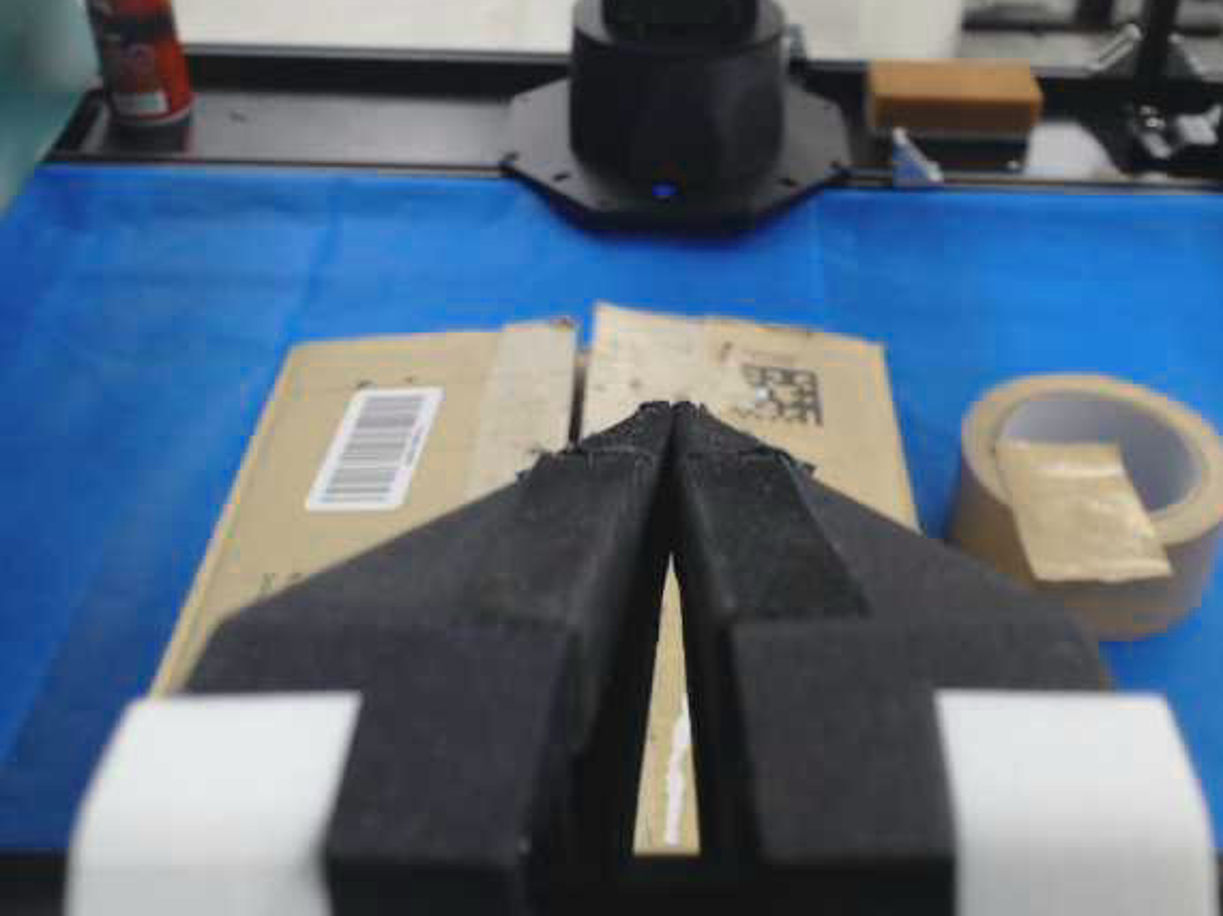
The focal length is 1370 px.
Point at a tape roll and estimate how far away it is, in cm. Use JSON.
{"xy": [1148, 584], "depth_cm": 49.1}
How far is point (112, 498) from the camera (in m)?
0.549
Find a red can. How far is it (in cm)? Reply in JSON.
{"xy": [134, 26], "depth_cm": 88.5}
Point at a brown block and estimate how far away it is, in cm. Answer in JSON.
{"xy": [953, 97], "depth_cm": 90.6}
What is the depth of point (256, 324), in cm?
67.2
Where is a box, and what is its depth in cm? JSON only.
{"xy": [408, 425], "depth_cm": 41.5}
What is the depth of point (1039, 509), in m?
0.500
